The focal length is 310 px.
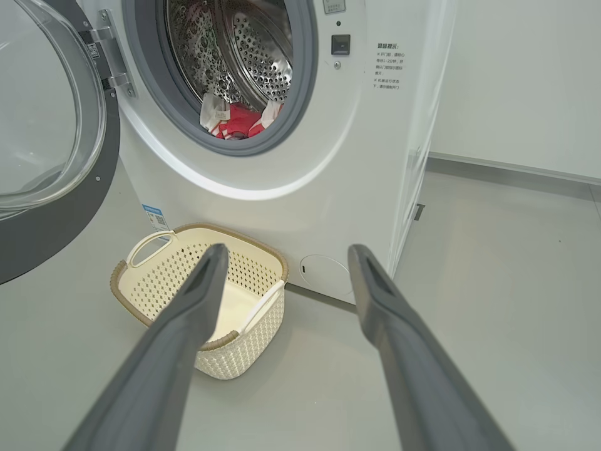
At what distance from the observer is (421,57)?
0.301 meters

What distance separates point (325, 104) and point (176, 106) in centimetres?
26.6

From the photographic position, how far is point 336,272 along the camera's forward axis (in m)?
0.532

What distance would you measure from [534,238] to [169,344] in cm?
87.0

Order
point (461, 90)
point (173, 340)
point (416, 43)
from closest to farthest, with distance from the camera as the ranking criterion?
point (173, 340) → point (416, 43) → point (461, 90)

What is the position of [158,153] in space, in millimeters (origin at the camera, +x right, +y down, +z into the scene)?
(-257, -131, 543)

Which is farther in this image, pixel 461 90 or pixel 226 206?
pixel 461 90

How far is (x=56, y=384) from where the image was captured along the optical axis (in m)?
0.471

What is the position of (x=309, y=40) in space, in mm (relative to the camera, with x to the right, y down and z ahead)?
(10, -206, 343)

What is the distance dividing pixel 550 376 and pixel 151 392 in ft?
2.072

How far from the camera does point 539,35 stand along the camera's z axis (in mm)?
665

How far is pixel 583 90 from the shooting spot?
69.4 cm

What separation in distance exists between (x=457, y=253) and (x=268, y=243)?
0.423 metres

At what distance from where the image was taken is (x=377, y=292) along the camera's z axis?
0.085m

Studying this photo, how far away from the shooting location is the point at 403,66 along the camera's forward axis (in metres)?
0.310

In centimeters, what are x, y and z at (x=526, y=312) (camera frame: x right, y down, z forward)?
(40.9, 15.7, 58.2)

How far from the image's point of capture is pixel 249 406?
0.447 metres

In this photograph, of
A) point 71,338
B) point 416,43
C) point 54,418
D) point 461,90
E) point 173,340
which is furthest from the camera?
point 461,90

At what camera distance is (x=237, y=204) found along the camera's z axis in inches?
20.88

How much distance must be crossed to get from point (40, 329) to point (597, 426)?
932mm

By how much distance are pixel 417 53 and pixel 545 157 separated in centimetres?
72.3

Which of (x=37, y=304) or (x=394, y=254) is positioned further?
(x=37, y=304)

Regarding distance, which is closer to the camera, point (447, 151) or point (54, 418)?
point (54, 418)
